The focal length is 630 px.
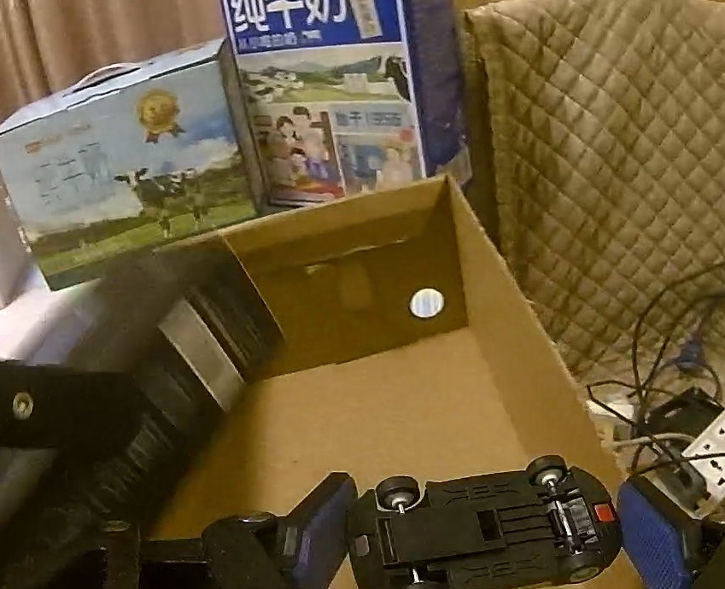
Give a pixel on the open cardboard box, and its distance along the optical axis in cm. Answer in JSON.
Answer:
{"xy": [405, 395], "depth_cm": 44.3}

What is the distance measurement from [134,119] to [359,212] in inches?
12.89

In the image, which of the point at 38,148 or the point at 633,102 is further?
the point at 633,102

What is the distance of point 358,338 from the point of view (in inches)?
18.71

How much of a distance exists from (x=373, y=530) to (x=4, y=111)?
175.0 centimetres

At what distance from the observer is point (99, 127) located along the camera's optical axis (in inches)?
24.05

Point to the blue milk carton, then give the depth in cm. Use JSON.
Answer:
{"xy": [336, 71], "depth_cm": 59.6}

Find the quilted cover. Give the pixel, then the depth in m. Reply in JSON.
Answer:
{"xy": [635, 156], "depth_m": 0.692}

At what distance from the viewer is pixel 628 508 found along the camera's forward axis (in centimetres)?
11.6

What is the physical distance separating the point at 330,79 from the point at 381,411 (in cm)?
33.8

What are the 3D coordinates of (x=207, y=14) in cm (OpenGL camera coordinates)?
(-39.8, 67.2, -141.9)

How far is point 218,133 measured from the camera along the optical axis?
0.633 meters

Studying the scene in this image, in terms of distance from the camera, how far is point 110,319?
168 mm

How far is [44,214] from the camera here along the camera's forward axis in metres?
0.650

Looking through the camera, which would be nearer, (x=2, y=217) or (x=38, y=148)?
(x=38, y=148)

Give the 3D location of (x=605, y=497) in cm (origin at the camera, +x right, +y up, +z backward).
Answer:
(5.2, -4.4, -12.6)

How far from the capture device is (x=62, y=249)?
67.5 cm

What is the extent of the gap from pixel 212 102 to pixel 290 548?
58.4cm

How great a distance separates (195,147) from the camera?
0.638m

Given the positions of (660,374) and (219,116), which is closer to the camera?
(219,116)
